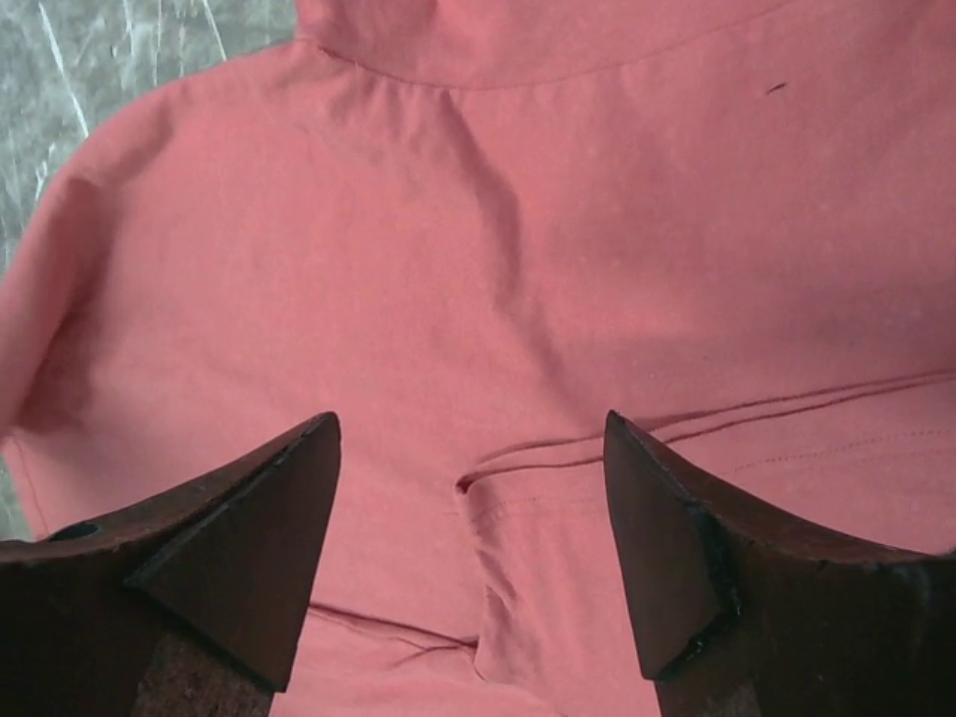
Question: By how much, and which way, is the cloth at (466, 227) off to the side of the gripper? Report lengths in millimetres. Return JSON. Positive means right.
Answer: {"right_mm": -4}

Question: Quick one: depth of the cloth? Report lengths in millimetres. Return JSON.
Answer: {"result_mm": 217}

